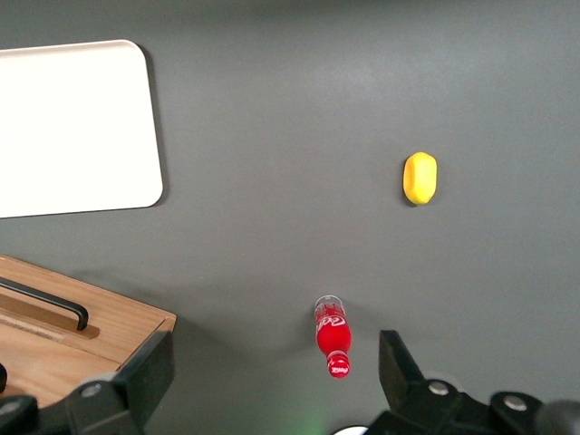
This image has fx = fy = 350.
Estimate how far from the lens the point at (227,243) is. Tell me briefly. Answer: The point at (227,243) appears at a camera distance of 60.2cm.
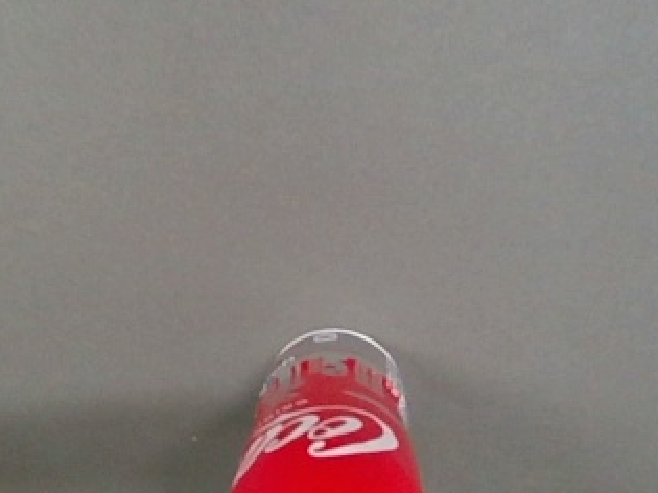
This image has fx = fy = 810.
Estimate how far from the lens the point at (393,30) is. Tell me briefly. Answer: The point at (393,30) appears at a camera distance of 28.4cm.
